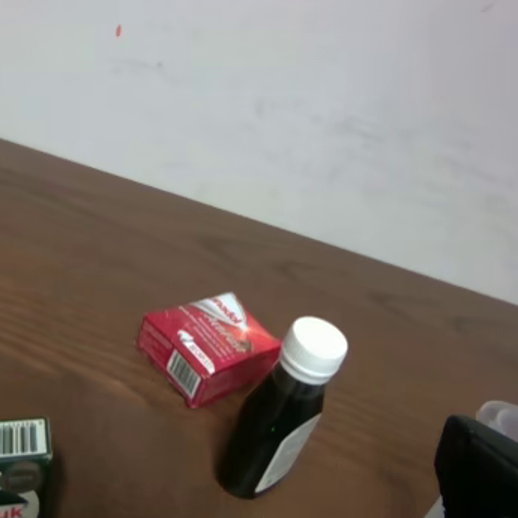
Q1. Can you tell me whether the gripper should move up or down in the image to get closer to the green box at (5, 512)?
A1. down

Q2. Which object is more distant from the gripper's fingertips, the red box at (206, 343) or the bottle?
A2. red box

Q3. Which lateral side of the fingertips, as seen in the photo, is the green box at (5, 512) on?
A3. left

Q4. In this photo, which way must the white cap at (316, 344) travel vertically to reach the green box at (5, 512): up or down?
A4. down

Q5. In the picture, would the white cap at (316, 344) be moved right or left to get to the green box at (5, 512)?
A5. left

